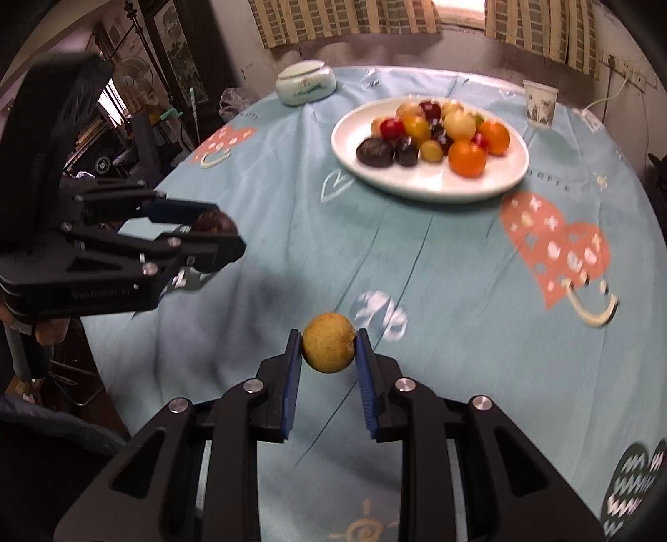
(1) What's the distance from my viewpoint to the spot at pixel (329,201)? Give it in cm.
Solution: 27.3 centimetres
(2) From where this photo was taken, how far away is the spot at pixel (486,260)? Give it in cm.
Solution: 19.5 centimetres
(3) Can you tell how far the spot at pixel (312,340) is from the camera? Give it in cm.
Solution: 11.2 centimetres
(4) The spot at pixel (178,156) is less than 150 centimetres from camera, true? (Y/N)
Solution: N
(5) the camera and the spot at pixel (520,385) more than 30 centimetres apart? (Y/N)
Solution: N
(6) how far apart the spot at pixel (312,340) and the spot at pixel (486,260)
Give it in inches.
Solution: 6.8 inches
